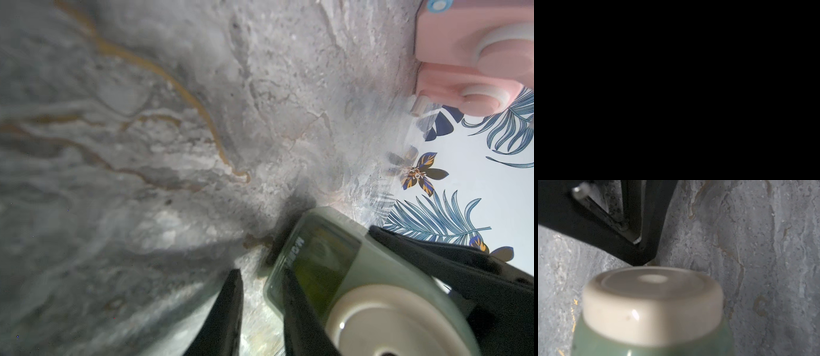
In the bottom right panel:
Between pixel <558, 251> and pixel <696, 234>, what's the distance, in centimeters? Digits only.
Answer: 9.9
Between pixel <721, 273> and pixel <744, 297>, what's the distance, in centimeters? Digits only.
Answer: 2.4
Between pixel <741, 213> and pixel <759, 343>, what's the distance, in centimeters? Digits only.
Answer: 9.3
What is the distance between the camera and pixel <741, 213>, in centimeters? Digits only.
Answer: 14.1
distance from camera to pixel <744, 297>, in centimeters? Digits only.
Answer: 14.5
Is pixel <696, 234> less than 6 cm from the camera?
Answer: No.
